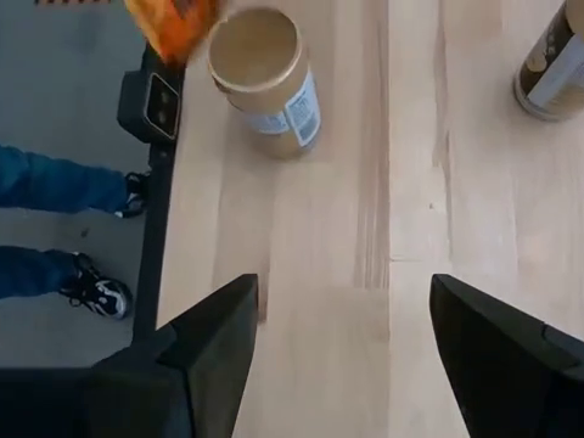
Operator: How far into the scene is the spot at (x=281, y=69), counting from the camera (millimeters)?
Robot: 226 mm
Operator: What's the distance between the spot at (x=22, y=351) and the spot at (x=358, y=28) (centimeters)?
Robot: 136.5 cm
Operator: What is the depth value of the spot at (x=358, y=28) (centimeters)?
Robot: 34.4 cm
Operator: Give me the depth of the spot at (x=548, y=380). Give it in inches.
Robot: 2.3 in
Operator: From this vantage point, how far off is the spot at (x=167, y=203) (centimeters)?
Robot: 34.3 cm
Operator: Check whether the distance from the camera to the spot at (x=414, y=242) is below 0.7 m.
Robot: yes
